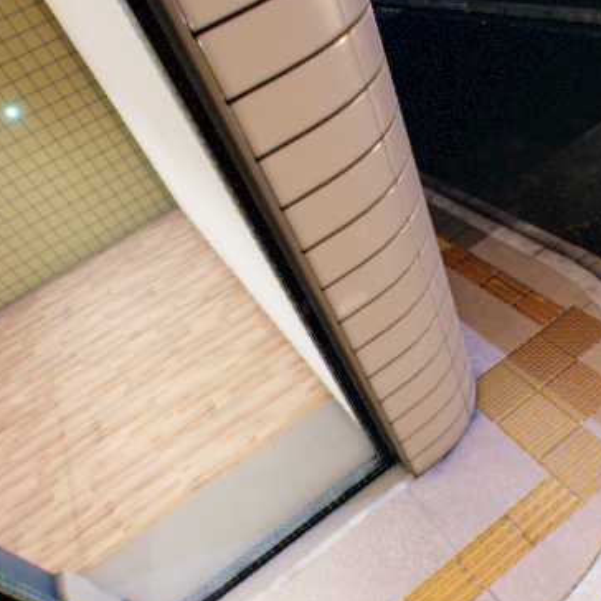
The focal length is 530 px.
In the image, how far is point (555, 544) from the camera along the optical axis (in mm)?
3523

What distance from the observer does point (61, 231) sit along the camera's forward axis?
979 centimetres

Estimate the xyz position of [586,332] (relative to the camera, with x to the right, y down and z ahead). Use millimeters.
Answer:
(2765, 310, 4706)

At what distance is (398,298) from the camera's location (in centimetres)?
336

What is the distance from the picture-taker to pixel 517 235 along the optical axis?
6.13m

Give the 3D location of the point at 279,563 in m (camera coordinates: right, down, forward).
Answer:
(-0.15, 2.20, 4.37)

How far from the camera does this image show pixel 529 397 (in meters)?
4.47

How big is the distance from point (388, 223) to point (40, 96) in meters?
7.62

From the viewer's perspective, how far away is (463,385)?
4284 millimetres

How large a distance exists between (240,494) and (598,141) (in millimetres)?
6775

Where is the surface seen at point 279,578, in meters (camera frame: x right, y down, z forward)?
(-0.15, 2.28, 4.27)

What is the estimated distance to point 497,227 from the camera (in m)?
6.39

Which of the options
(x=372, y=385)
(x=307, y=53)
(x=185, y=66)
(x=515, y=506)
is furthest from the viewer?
(x=515, y=506)

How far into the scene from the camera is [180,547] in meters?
4.91

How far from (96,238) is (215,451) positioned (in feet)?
19.0

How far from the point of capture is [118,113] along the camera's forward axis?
932 centimetres

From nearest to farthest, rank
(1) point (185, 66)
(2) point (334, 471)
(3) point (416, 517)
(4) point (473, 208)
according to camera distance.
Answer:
(1) point (185, 66), (3) point (416, 517), (2) point (334, 471), (4) point (473, 208)

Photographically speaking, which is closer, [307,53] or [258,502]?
[307,53]

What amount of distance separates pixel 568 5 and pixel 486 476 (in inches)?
428

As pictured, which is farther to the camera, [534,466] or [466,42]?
[466,42]

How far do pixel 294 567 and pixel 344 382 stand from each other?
5.54 ft

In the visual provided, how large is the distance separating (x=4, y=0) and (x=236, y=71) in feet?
24.8

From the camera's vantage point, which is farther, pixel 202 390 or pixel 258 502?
pixel 202 390
